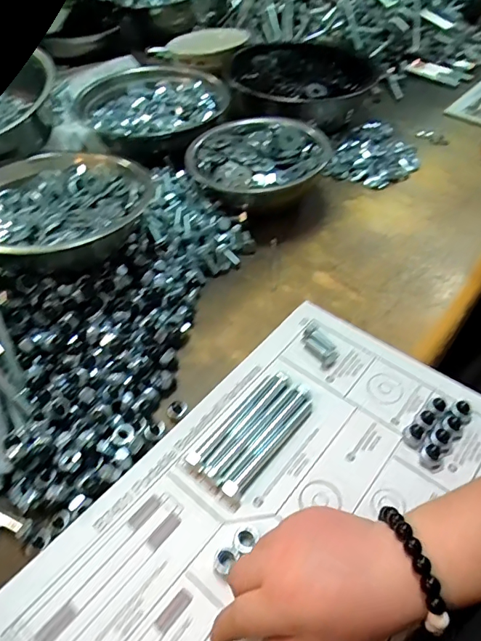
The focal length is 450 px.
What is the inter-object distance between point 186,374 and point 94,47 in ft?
2.56

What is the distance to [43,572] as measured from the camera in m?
0.31

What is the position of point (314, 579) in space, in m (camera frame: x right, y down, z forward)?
(0.038, 0.134, 0.231)

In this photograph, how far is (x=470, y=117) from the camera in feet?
2.52

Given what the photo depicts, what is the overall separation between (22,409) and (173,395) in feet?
0.41

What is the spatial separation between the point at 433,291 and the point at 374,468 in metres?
0.23

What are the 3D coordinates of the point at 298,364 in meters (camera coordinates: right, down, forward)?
(0.055, 0.041, 0.423)

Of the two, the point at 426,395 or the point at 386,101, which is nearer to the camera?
the point at 426,395

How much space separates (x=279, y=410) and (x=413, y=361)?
5.41 inches

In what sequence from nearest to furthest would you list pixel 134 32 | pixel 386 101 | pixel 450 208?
pixel 450 208 < pixel 386 101 < pixel 134 32

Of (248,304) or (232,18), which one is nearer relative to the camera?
(248,304)

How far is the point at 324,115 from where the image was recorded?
68.3 centimetres

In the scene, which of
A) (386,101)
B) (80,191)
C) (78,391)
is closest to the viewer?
(78,391)

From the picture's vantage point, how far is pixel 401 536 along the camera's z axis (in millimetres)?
245

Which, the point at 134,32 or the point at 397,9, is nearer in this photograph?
the point at 397,9

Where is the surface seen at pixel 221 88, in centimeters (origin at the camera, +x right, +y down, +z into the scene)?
(-3.0, -35.8, 69.7)

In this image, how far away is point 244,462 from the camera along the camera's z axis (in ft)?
1.16

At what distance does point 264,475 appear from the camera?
0.35m

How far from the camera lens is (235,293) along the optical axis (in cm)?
49.3

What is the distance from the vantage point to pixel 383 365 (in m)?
0.42

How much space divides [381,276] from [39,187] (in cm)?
37.8

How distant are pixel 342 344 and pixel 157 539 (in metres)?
0.24

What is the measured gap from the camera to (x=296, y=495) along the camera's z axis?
344 millimetres
